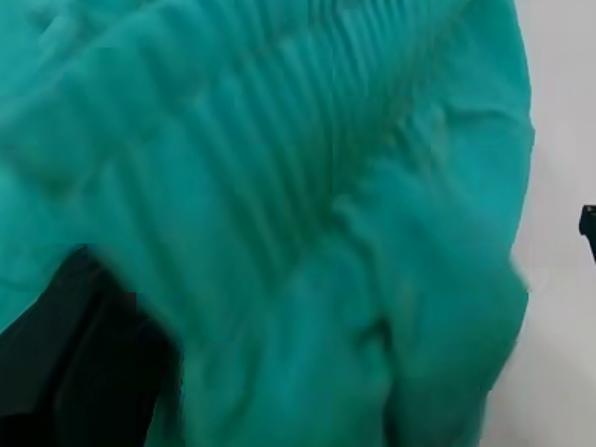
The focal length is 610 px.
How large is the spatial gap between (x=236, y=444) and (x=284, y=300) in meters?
0.02

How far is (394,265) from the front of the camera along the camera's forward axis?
0.266ft

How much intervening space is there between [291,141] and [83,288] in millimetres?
29

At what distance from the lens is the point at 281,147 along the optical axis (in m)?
0.07

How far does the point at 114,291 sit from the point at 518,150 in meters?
0.08

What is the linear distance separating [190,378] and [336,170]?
0.100 ft

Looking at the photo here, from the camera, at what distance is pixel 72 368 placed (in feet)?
0.21

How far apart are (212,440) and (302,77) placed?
0.144ft

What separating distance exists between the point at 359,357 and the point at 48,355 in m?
0.04

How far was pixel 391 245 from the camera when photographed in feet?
0.27

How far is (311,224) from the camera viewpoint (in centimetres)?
7.6

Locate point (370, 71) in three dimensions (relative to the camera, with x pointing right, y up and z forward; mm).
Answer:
(9, 20, 77)

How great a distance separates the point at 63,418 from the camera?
64 mm

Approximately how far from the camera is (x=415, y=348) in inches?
3.23

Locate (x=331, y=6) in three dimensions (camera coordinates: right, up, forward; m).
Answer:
(0.004, 0.027, 0.072)

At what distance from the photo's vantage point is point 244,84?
2.60 inches

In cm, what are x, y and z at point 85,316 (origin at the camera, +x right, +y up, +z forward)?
(-2.3, -1.0, 6.8)

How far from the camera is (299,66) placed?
0.07 meters
